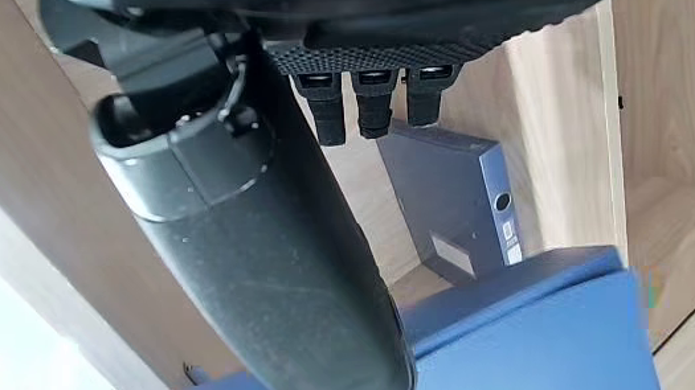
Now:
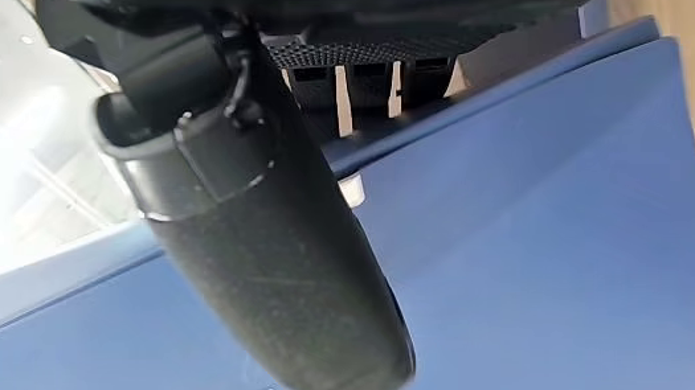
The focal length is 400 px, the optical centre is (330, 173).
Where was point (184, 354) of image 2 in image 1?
out of view
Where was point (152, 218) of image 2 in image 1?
on the gripper
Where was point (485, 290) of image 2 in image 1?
out of view
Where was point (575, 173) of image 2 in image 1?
out of view
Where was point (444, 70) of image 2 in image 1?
on the gripper
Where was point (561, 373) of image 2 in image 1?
out of view
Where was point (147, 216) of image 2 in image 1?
on the gripper
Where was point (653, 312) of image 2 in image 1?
out of view
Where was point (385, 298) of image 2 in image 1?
on the gripper
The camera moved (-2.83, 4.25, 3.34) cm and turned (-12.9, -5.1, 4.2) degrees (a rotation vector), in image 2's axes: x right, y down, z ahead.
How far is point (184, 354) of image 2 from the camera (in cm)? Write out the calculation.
In image 1: out of view, so can't triangulate
Depth ≈ 11.5 cm
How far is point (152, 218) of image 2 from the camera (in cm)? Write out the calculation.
In image 1: it moves with the camera, so can't triangulate
Depth ≈ 6.0 cm
